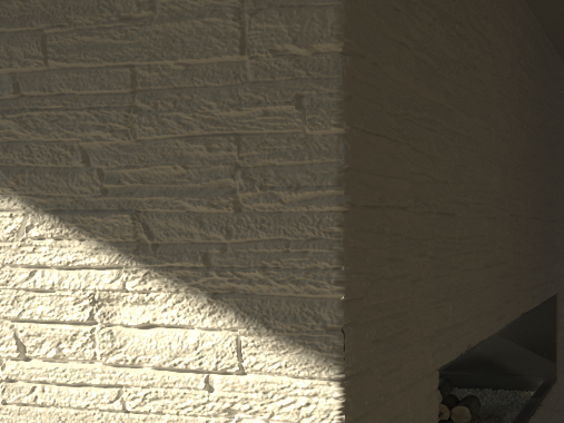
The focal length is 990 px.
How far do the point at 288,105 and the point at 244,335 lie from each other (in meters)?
0.36

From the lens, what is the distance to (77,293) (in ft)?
5.37

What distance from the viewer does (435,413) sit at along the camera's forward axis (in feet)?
6.68

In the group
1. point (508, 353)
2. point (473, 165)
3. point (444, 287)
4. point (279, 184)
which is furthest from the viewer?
point (508, 353)

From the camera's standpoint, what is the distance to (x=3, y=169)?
1.70 meters

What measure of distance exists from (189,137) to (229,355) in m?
0.35

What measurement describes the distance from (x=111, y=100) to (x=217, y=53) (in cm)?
20

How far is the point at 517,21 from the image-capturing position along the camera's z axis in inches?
125

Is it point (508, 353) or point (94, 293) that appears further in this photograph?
point (508, 353)

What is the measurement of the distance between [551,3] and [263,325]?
7.63ft

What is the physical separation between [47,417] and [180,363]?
0.27 meters

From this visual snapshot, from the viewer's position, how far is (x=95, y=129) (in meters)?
1.62

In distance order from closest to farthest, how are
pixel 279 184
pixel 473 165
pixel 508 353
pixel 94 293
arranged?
1. pixel 279 184
2. pixel 94 293
3. pixel 473 165
4. pixel 508 353

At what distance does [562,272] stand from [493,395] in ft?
2.26

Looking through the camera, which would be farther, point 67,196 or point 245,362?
point 67,196

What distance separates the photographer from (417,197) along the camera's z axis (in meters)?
1.90

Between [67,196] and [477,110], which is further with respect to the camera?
[477,110]

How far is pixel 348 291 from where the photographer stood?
1.49 metres

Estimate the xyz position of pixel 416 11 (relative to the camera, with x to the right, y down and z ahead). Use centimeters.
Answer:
(26, -38, 191)

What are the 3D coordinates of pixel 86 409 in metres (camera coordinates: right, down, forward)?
(-0.33, 0.33, 1.63)

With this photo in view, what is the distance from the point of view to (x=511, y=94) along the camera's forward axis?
10.0 ft

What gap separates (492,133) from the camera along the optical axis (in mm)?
2725

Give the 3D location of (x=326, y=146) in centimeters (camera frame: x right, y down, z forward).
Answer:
(7, -10, 149)
